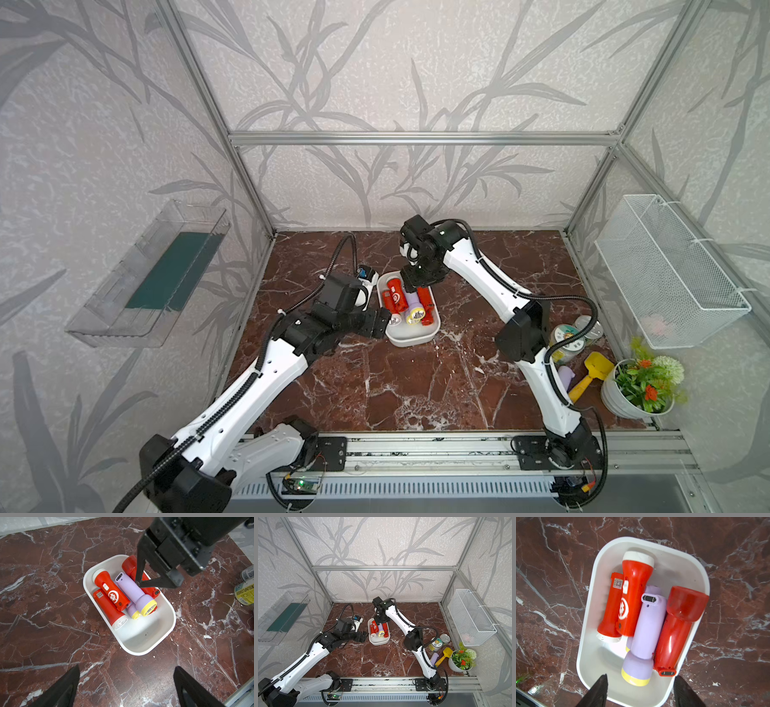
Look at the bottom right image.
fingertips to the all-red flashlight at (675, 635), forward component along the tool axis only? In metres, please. 0.060 metres
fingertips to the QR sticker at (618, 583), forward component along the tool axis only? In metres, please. 0.131 metres
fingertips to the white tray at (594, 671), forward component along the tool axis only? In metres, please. 0.093 metres
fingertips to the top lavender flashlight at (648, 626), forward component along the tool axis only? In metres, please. 0.071 metres
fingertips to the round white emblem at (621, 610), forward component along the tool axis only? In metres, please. 0.099 metres
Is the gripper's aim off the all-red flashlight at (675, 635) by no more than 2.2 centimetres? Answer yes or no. No
